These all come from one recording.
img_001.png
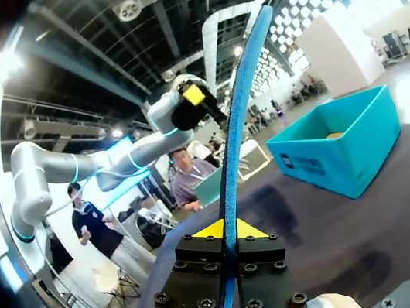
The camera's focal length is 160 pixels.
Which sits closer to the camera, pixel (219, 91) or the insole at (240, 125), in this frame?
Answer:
The insole at (240, 125)
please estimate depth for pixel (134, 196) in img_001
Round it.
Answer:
About 13ft
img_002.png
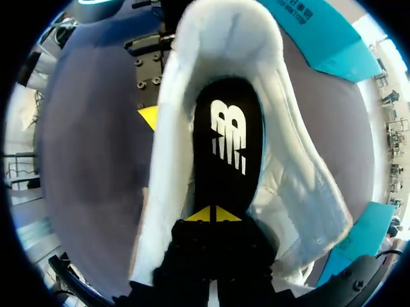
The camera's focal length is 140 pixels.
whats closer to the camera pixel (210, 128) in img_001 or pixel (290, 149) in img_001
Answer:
Pixel (290, 149) in img_001
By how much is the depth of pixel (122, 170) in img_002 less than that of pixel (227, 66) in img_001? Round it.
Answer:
24ft
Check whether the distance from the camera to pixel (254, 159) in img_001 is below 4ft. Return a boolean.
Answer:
False
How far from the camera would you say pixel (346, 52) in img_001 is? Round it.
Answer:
About 9ft
